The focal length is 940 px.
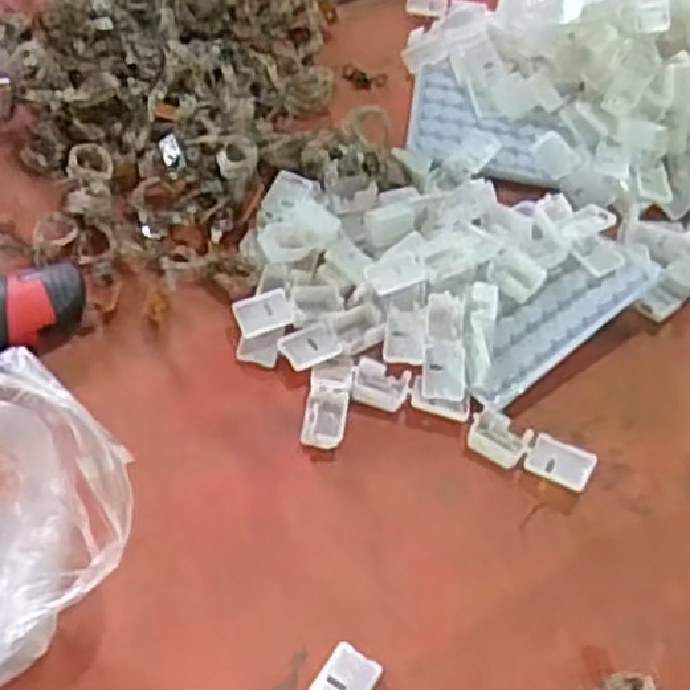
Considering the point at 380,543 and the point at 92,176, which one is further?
the point at 92,176

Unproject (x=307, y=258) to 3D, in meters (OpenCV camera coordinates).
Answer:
(-0.019, -0.044, 0.487)

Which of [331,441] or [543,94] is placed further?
[543,94]

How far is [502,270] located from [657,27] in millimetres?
217

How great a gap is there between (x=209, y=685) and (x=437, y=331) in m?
0.200

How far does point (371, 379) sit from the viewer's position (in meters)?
0.448

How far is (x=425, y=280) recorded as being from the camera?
478 millimetres

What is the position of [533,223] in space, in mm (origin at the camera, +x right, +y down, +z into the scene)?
(100, -65, 517)

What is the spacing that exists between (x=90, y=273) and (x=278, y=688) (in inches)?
8.78

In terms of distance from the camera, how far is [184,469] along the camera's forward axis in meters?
0.413

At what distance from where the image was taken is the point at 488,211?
52.2cm

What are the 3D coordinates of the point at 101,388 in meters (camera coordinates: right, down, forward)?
(-0.114, 0.020, 0.433)

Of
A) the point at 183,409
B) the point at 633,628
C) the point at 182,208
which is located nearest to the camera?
the point at 633,628

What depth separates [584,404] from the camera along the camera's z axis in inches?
18.33

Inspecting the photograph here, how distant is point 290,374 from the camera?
1.471 feet

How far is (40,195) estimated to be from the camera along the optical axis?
20.23 inches

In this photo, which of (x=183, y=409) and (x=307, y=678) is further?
(x=183, y=409)

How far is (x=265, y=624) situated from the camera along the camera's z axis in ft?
1.217

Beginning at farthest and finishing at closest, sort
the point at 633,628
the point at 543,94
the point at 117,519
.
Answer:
the point at 543,94, the point at 633,628, the point at 117,519

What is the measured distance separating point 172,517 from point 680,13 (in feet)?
1.474

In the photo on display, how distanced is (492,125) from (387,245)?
131 mm

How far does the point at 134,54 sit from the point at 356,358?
0.230 m

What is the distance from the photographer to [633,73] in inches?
23.09
